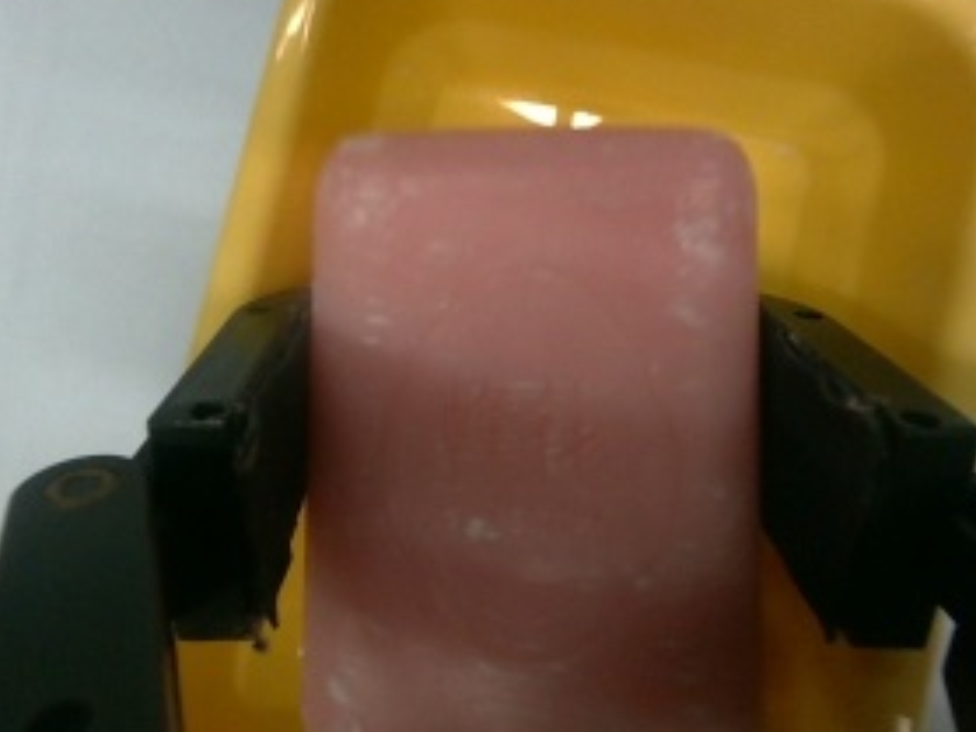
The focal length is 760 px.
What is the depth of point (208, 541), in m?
0.066
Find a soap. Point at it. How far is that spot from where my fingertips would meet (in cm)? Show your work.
Where the fingertips would meet: at (506, 355), depth ≈ 11.2 cm
Soap: at (533, 583), depth ≈ 7.2 cm
Ahead = object depth − fingertip depth = 7.2 − 11.2 = -4.0 cm
Right of the fingertips ≈ -0.1 cm
Down from the fingertips ≈ 1.9 cm
Total distance = √(ahead² + right² + down²) = √((-4.0)² + (-0.1)² + 1.9²) = 4.4 cm
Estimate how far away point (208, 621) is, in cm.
6.6
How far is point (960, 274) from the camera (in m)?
0.085
